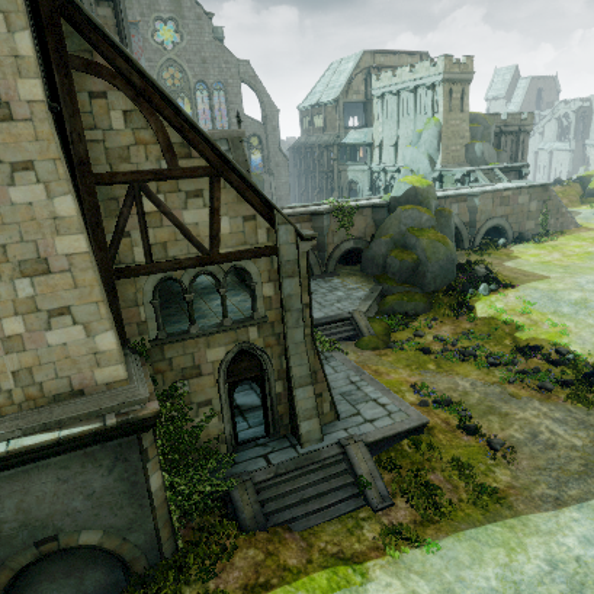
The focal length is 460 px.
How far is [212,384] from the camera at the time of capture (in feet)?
47.4

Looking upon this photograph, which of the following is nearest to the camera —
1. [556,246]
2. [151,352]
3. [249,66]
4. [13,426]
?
[13,426]

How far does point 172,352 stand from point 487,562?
1028 centimetres

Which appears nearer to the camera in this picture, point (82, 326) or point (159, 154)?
point (82, 326)

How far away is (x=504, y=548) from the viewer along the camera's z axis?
12.1 m

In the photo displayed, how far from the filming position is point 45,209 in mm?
9495

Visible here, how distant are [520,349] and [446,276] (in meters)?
8.73

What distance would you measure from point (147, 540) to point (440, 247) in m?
24.5

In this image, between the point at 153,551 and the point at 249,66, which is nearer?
the point at 153,551

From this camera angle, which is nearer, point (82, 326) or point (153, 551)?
point (82, 326)

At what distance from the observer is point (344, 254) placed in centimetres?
3770

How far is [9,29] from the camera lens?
8673 millimetres

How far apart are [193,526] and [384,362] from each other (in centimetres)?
1276

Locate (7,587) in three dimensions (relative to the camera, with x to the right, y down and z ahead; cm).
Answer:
(-634, 640, 1047)

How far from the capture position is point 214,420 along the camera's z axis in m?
14.8

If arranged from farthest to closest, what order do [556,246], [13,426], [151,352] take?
[556,246] → [151,352] → [13,426]

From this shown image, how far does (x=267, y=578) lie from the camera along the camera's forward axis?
11.5 metres

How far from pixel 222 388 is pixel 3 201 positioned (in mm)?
7833

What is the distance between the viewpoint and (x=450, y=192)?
40522 millimetres

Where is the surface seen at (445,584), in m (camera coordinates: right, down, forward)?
(3.71, 7.17, 11.27)

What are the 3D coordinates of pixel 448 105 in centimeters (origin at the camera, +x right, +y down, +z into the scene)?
(1586, -2002, 4817)

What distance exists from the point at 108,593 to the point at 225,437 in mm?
4985

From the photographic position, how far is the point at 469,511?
13429 mm
